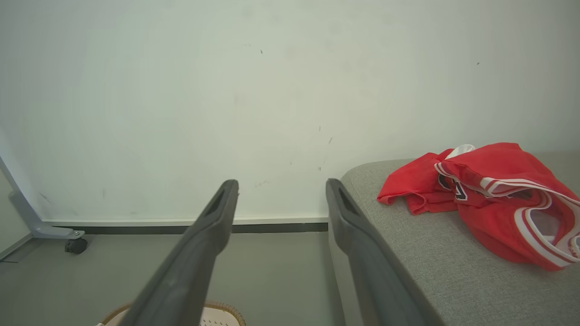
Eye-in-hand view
Input: How far is the garment at (489, 204) from where the picture was taken?
Output: 26.7 cm
Input: How far is the spot at (194, 21) from where the picture was taken?
Output: 52.2 cm
Input: How far is the spot at (126, 30) from where the picture was taken?
Output: 53.5 cm
Input: How far is the spot at (519, 142) from where the picture was taken?
Output: 61.8 cm
Input: How far is the spot at (305, 88) from where the picture was taken?
Output: 58.4 cm
Input: How far is the spot at (422, 176) from where the picture was taken?
Output: 35.4 cm
